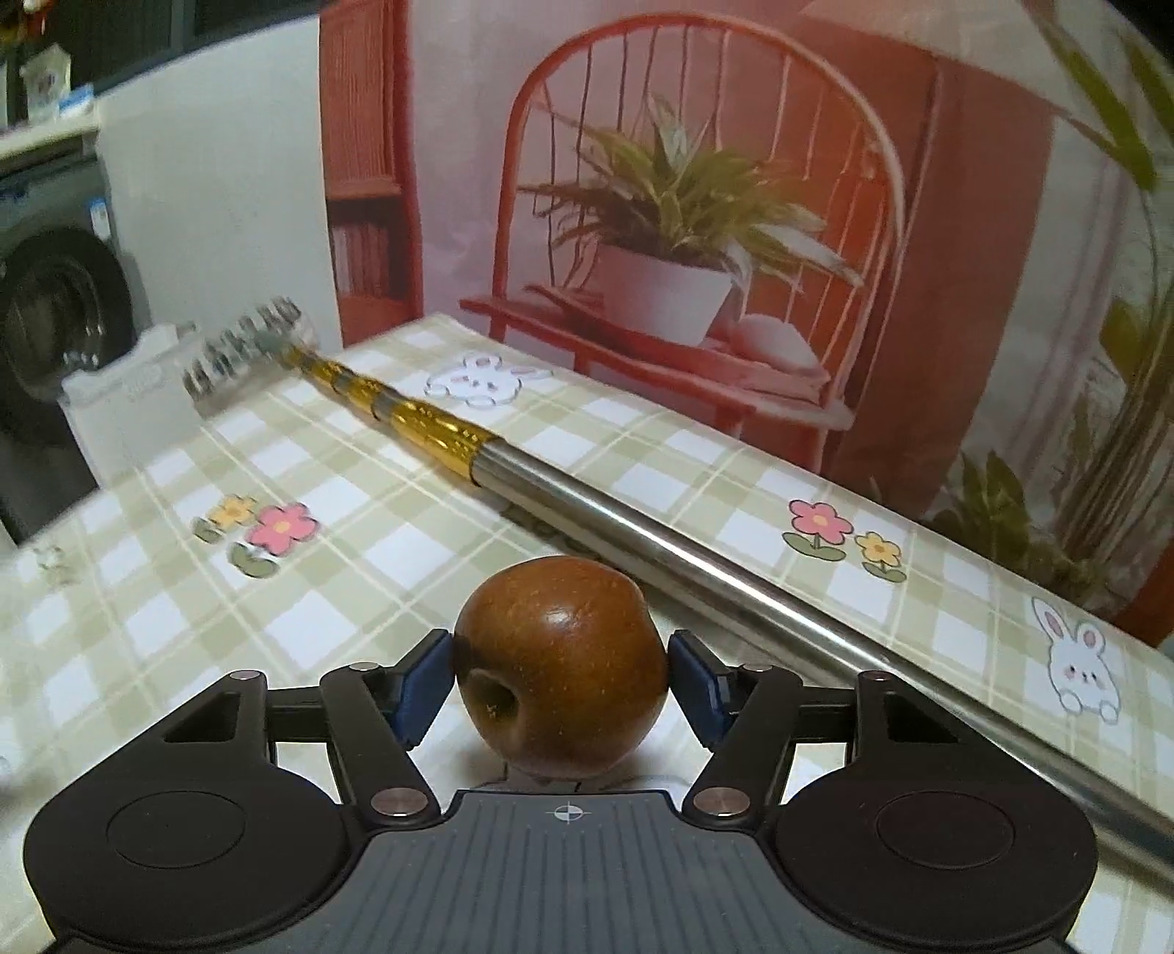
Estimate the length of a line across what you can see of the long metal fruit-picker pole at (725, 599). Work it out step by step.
Real size ≈ 3.0 cm
Edges: (713, 621), (743, 568)
Apparent size = √((743 - 713)² + (621 - 568)²) = 61 px
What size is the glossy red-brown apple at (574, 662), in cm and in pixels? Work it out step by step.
Real size ≈ 5.0 cm
Edges: (466, 707), (656, 629)
Apparent size = √((656 - 466)² + (707 - 629)²) = 205 px
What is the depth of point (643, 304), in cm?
60.6
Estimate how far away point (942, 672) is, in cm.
24.4
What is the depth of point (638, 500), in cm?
34.7
